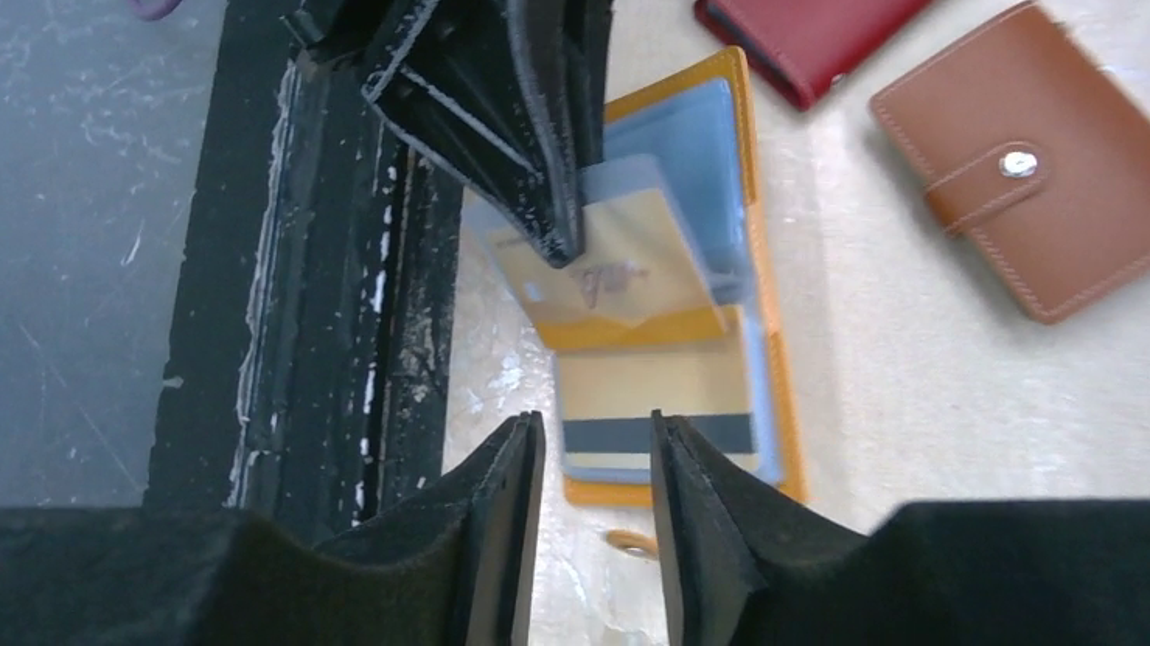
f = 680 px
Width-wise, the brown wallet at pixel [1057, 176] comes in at 77 millimetres.
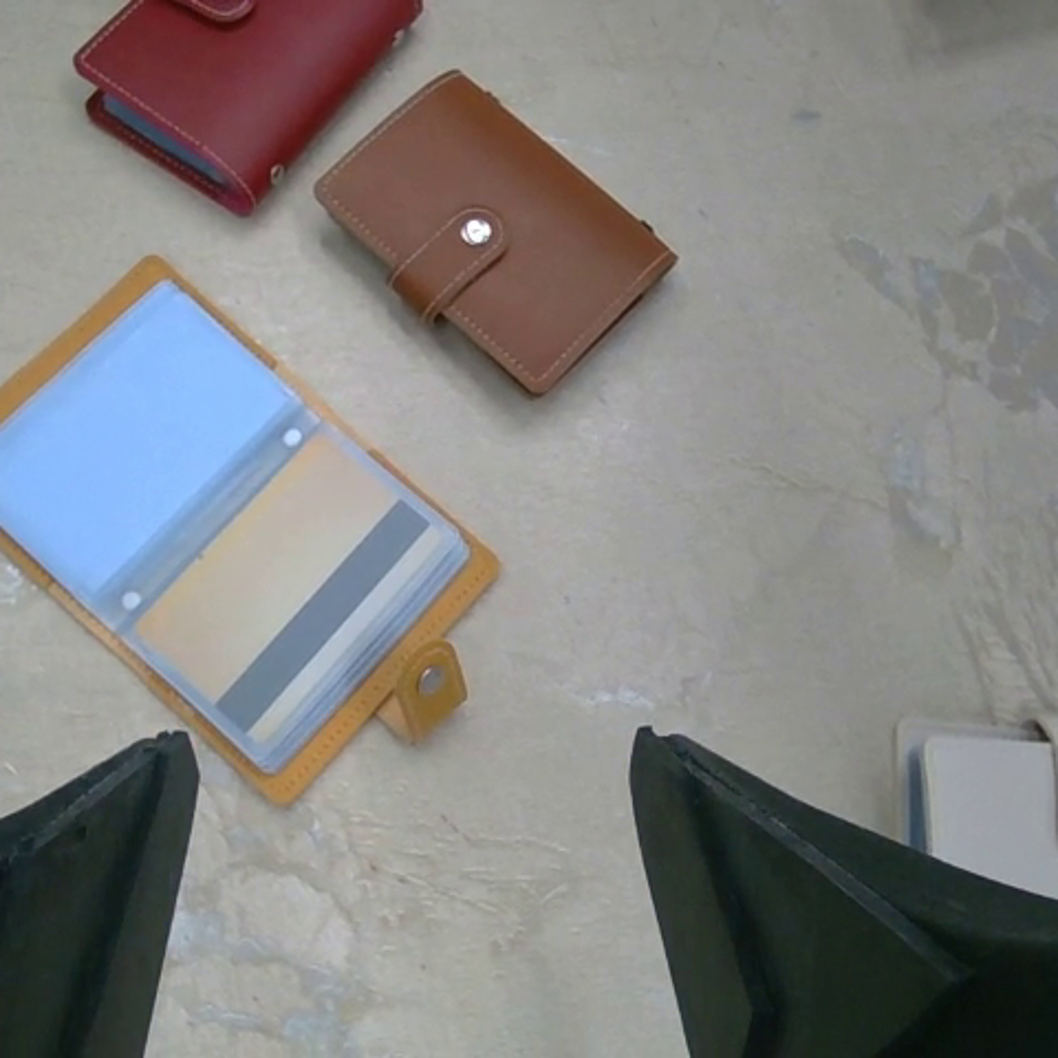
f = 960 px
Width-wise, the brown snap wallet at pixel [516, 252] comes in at 105 millimetres.
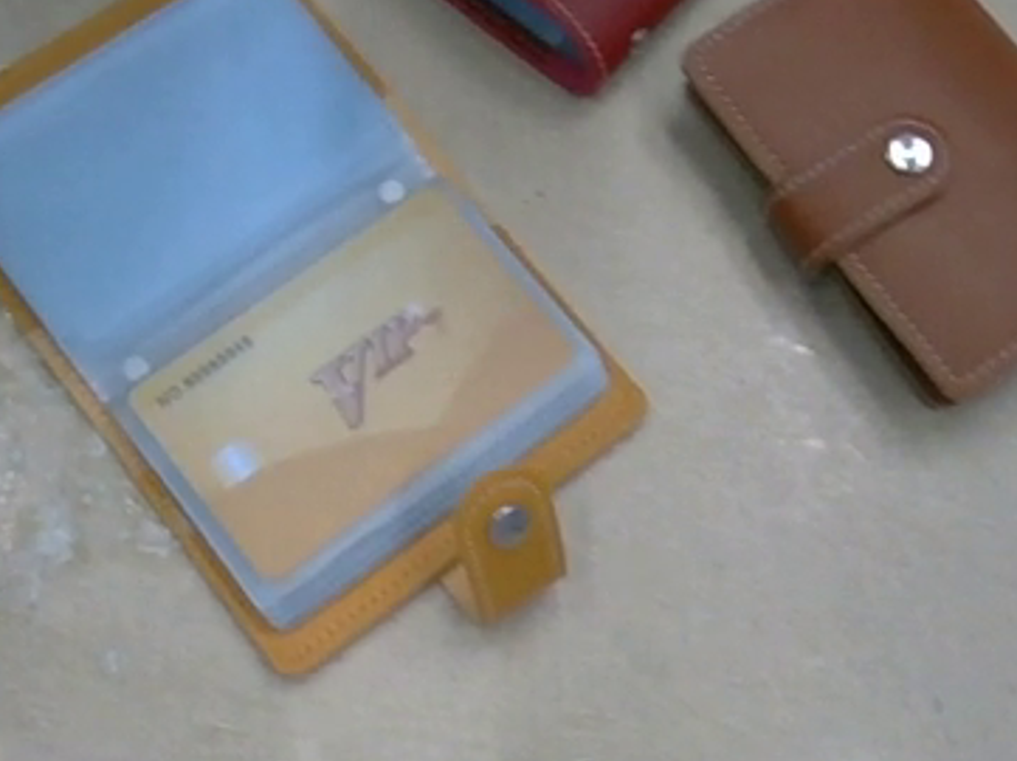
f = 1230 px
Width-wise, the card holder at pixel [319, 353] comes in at 100 millimetres.
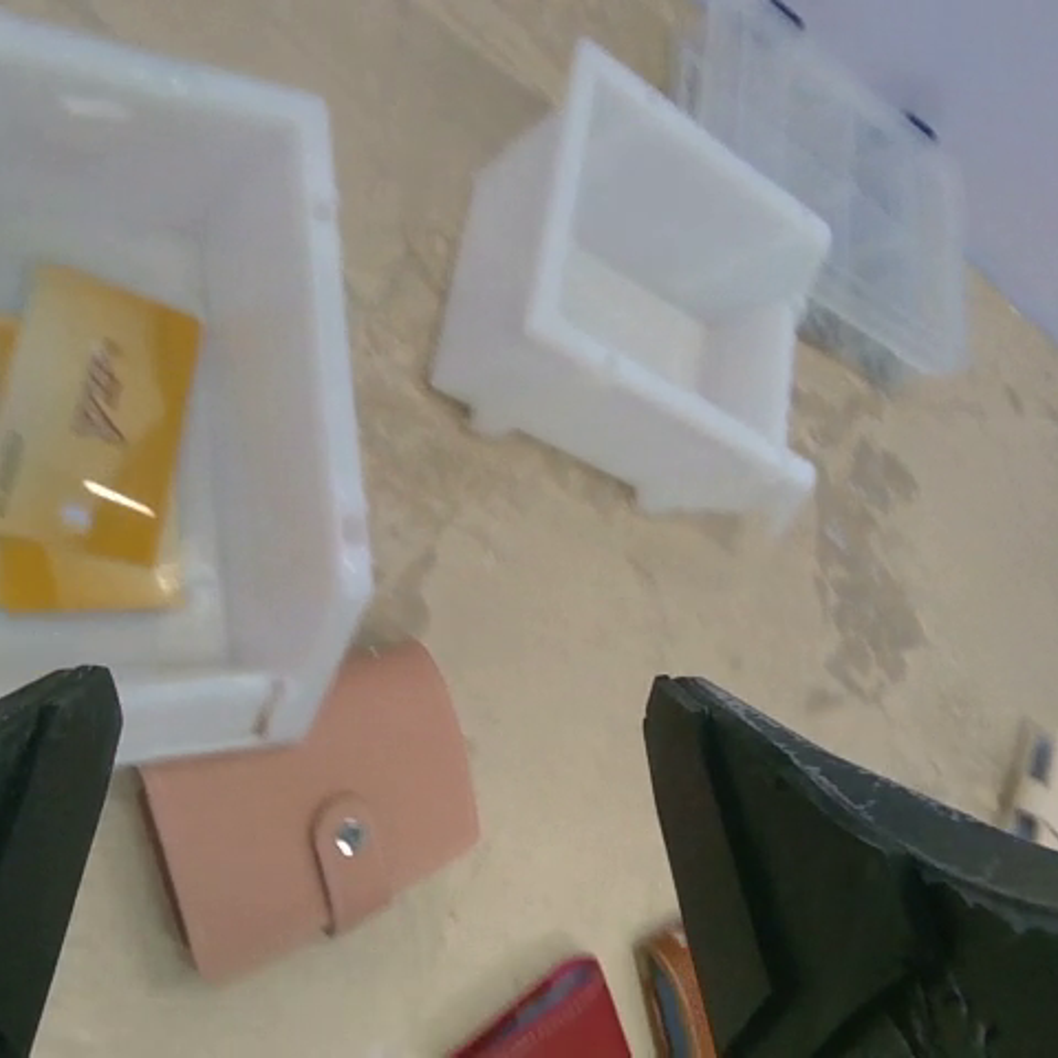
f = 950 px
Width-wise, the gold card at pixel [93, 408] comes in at 53 millimetres.
